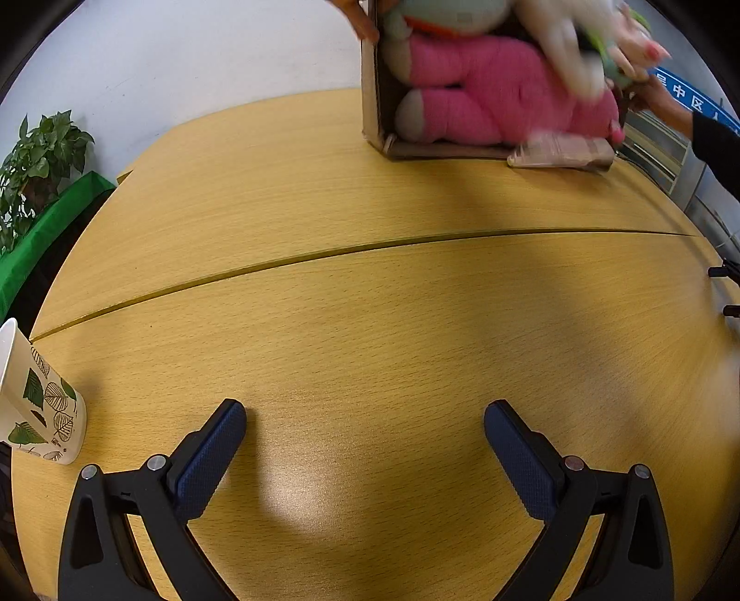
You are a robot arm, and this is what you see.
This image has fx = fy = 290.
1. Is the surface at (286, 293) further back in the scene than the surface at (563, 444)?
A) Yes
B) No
A)
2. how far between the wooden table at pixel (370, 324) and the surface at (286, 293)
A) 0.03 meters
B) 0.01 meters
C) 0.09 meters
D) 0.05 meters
D)
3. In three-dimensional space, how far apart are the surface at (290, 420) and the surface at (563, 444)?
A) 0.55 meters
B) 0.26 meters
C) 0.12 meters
C)
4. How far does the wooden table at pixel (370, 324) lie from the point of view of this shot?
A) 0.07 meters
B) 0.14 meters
B)
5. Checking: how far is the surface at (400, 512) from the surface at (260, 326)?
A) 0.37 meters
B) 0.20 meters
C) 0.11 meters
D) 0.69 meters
C)
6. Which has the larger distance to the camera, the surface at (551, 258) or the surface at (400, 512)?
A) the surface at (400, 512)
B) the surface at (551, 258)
B)
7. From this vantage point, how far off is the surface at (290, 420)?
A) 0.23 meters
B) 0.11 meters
B)
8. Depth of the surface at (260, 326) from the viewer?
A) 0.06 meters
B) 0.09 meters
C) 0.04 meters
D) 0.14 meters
D)
